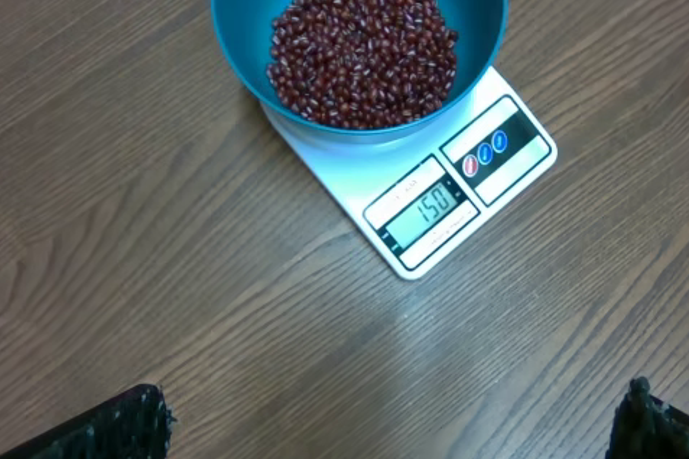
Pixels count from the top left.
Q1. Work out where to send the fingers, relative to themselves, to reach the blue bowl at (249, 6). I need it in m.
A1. 0.094 m left; 0.079 m up; 0.259 m forward

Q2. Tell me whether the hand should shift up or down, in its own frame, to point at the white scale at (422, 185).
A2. down

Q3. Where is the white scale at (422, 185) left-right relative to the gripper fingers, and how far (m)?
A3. 0.017 m right

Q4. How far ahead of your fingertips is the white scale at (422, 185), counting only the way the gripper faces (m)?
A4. 0.250 m

